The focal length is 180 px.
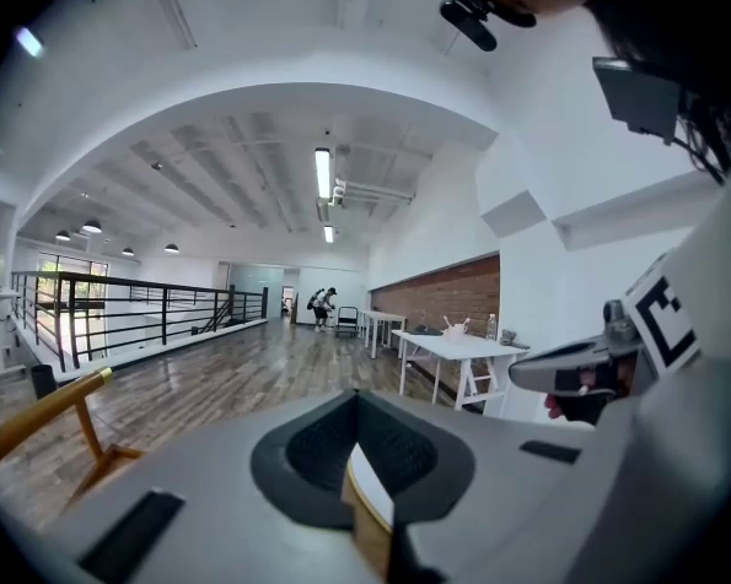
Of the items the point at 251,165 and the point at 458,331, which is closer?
the point at 458,331

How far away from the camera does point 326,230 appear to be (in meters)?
4.811

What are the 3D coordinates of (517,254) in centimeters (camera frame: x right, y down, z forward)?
(98.8, -25.0, 101.2)

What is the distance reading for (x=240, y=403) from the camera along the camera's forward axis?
4.106 ft

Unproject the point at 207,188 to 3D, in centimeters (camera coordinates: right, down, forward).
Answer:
(-403.4, -274.0, 350.6)

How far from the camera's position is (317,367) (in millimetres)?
2431

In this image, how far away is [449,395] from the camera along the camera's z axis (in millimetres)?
1723

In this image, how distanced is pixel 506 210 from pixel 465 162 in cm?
102.5

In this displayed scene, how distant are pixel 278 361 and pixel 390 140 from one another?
11.918 feet

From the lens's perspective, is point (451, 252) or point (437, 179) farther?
point (437, 179)

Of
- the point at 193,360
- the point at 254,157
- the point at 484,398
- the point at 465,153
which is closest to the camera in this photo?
the point at 484,398

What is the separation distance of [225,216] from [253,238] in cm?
130.4

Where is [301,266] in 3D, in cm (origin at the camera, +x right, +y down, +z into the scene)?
(-196.3, -78.8, 549.5)

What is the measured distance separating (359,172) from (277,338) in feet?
12.537

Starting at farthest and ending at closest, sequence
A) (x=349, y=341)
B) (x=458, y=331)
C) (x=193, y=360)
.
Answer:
(x=349, y=341) > (x=193, y=360) > (x=458, y=331)

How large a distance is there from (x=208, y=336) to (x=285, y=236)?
147.12 inches

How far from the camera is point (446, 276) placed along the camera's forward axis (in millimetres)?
2131

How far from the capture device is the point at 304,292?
5.514 metres

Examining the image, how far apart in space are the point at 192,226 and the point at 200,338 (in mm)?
4488

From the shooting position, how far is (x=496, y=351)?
2.726 feet

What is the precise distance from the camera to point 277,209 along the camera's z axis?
176.57 inches

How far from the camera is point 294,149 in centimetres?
256.2

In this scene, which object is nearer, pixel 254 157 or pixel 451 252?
pixel 451 252
